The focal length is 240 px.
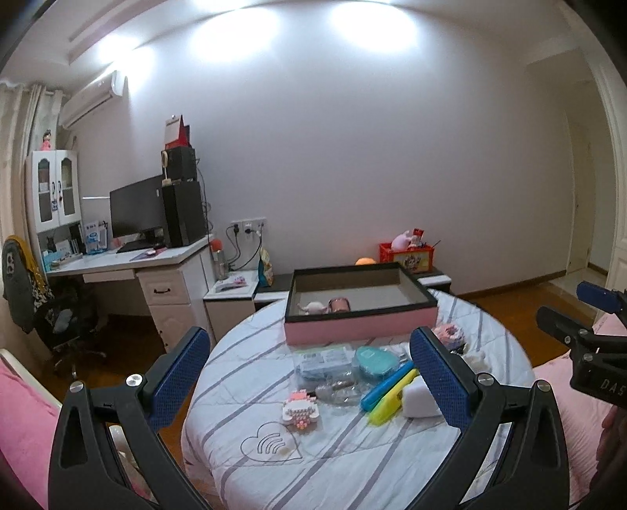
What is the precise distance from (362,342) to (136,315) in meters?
2.228

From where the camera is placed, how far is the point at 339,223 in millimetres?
1551

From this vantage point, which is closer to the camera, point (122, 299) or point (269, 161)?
point (269, 161)

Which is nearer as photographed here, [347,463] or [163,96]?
[347,463]

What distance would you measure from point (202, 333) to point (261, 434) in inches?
8.37

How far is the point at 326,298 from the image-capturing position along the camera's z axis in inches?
22.27

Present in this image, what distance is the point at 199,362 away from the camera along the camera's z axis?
0.305ft

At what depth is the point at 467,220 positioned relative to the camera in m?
1.555

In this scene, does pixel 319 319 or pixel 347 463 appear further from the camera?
pixel 319 319

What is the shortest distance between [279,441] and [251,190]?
145.7cm

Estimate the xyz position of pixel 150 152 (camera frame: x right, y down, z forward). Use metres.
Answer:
(-1.161, -0.778, 1.377)

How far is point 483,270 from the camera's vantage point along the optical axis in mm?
1673

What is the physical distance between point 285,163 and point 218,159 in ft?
1.480

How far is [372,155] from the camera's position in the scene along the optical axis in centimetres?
143.1

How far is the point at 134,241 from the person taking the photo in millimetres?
1485

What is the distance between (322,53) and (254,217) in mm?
1268

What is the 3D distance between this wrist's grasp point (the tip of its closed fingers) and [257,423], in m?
0.209

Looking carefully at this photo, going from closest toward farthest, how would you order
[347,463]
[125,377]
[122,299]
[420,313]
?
[347,463], [420,313], [125,377], [122,299]

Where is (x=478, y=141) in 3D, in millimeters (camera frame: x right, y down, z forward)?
(1334, -918, 1380)

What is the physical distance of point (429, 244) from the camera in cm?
160.0

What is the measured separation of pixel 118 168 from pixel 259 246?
54.12 inches

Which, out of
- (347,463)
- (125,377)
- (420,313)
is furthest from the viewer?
(125,377)

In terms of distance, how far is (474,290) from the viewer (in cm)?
171.8

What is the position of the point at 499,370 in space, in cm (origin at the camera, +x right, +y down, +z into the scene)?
(28.8, 16.9, 24.8)

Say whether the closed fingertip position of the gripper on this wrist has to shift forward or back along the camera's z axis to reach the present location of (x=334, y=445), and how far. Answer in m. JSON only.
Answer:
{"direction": "forward", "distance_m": 0.076}

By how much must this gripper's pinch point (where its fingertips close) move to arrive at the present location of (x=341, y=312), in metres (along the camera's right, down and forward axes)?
(0.056, 0.055, 0.262)

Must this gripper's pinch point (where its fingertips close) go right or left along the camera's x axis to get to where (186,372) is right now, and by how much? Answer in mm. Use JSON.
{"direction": "left", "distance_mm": 49}
